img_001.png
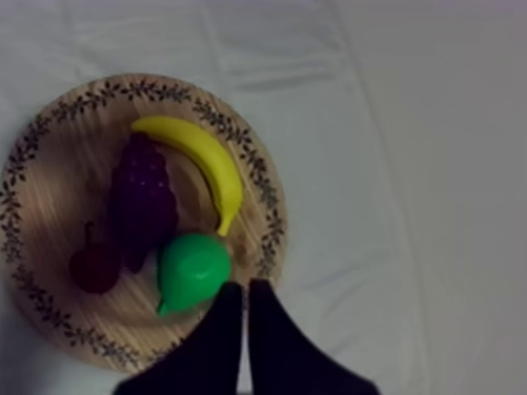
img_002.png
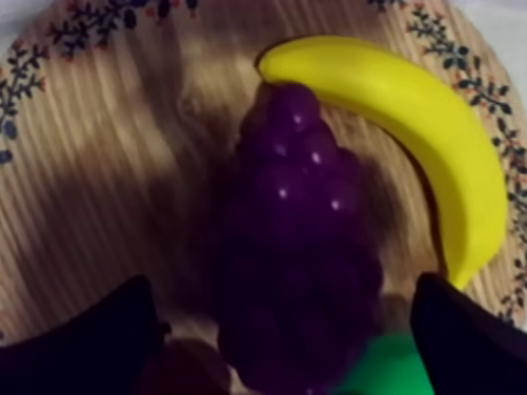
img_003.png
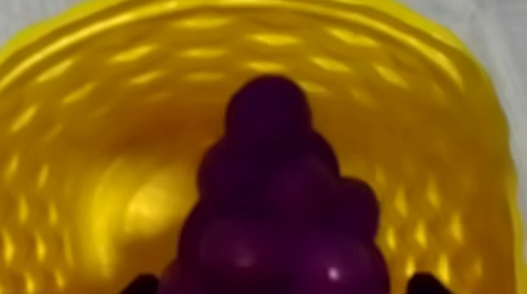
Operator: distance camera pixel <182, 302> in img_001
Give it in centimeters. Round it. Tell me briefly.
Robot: Maybe 37cm.
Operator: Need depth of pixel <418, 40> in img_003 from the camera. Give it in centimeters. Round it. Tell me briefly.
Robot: 17cm or so.
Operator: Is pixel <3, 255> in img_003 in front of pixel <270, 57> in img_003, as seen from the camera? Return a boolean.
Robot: true
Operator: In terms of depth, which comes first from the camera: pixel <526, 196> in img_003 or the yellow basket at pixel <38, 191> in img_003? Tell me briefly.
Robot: The yellow basket at pixel <38, 191> in img_003, I think.
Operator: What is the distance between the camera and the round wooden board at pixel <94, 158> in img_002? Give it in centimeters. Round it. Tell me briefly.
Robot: Approximately 14cm.
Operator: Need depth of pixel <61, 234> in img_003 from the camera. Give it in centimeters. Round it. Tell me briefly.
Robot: Estimated at 21cm.
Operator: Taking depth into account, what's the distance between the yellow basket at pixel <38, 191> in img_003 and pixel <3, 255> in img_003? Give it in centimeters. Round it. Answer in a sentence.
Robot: I get 3cm.
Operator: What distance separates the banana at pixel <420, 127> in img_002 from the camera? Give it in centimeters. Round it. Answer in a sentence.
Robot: It's 13cm away.
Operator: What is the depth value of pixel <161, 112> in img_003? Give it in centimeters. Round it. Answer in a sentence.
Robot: It's about 22cm away.
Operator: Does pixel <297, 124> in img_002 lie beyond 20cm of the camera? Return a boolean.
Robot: false
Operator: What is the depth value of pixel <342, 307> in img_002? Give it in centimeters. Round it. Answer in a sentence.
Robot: It's about 11cm away.
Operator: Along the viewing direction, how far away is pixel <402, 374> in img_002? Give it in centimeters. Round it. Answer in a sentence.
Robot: The depth is 14cm.
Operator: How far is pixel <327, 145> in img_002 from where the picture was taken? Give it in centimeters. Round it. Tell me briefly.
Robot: Close to 12cm.
